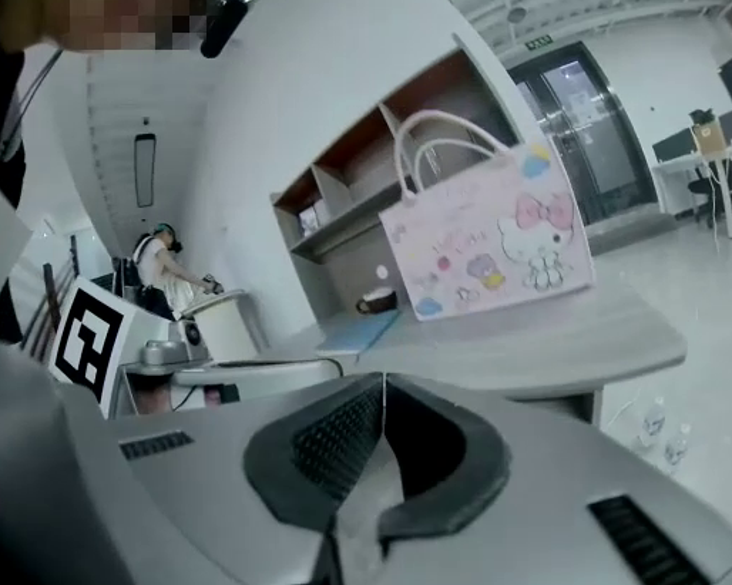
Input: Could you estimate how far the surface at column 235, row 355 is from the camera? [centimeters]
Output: 128.9 cm
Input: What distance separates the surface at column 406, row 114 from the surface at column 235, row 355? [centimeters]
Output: 154.6 cm
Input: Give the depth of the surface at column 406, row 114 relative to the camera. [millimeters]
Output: 497 mm
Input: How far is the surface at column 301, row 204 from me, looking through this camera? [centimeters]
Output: 89.6 cm
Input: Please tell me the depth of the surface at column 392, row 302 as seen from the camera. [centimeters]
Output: 65.1 cm
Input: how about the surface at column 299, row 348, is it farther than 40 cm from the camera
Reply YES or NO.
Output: YES
